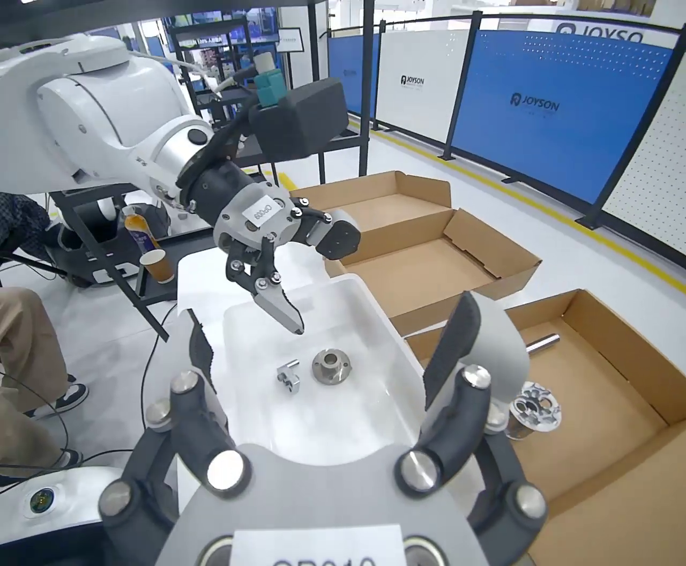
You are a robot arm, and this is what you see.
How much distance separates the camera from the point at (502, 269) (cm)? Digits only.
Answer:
46.0
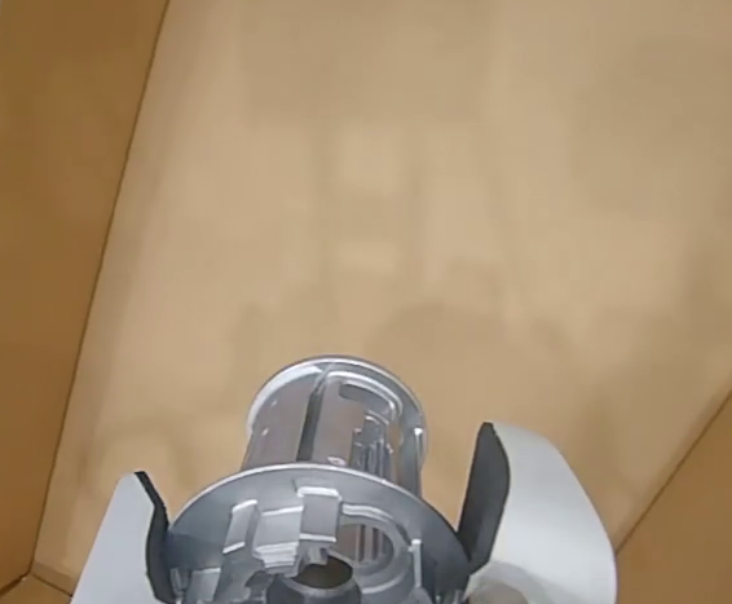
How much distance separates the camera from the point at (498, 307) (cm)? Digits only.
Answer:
19.8
